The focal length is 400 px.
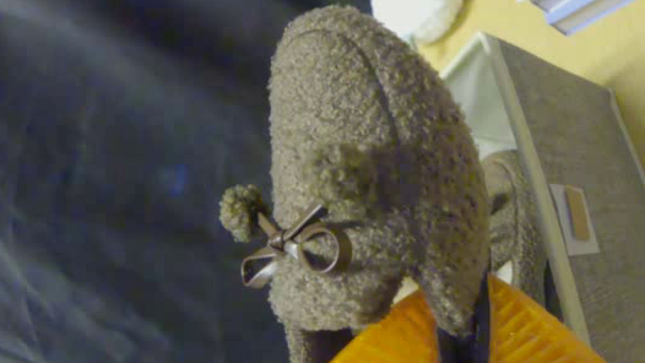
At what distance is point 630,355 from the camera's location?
0.14m

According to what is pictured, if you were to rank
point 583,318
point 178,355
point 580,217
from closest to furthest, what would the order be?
point 583,318 → point 580,217 → point 178,355

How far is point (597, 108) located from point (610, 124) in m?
0.02

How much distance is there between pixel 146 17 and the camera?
66.8 centimetres

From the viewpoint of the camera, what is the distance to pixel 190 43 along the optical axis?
0.71 meters

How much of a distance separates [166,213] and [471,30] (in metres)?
0.59

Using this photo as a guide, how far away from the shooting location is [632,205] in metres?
0.21

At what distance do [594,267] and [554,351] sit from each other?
98 mm

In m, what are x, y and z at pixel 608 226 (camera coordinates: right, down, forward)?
(0.152, 0.034, 0.179)

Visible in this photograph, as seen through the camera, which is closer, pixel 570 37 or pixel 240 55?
pixel 570 37

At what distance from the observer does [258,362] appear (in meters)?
0.69

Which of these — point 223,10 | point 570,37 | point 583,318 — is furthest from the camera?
point 223,10

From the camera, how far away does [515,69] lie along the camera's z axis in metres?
0.19

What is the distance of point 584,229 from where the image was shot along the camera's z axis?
6.43 inches

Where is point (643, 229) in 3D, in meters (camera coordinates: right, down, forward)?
(0.204, 0.045, 0.202)

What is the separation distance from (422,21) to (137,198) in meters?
0.56

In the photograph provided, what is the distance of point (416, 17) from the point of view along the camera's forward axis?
1.559 feet

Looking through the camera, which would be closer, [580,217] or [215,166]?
[580,217]

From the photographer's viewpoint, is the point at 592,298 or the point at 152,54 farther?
the point at 152,54

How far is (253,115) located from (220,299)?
391 millimetres

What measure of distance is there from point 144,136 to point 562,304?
686mm

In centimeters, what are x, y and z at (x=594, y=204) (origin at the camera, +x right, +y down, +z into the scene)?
(14.2, 1.8, 18.0)

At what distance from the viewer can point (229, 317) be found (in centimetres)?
69.2
